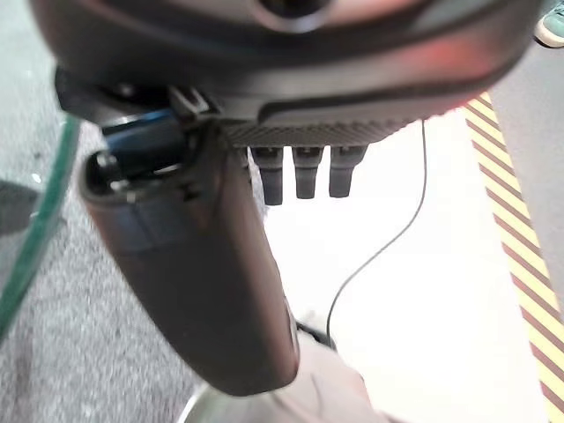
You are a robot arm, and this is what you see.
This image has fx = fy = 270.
Comparing the spot at (20, 355) with the spot at (500, 33), the object at greater depth is the spot at (20, 355).
Looking through the camera, the spot at (91, 406) is about 37 centimetres away.
The additional distance from the camera to the spot at (92, 322), beyond the spot at (247, 363), is 34 centimetres.
The z-distance from the camera to the spot at (284, 357) is 8 centimetres.
The spot at (74, 350) has a depth from the camera of 40 centimetres.
The distance separating the spot at (92, 322) and the spot at (500, 33) is roughly 53 centimetres.
As the crow flies, the spot at (74, 350) to the spot at (20, 355) is 8 centimetres.
